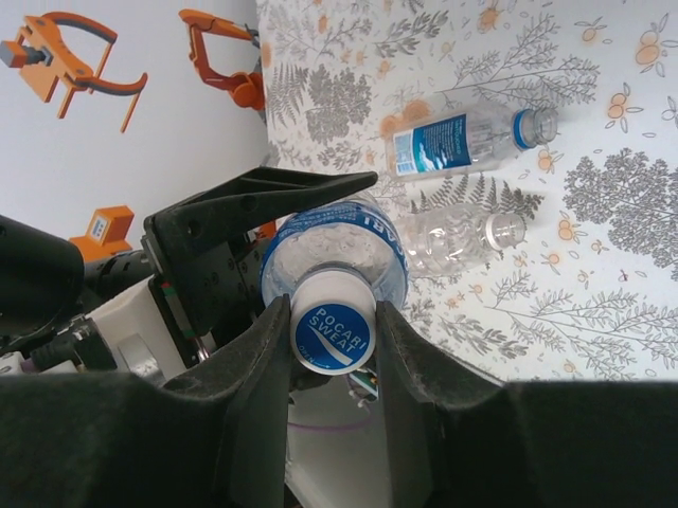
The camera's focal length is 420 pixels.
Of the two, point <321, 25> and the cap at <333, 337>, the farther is point <321, 25>.
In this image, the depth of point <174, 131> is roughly seventy-one centimetres.
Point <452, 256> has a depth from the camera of forty-four centimetres.
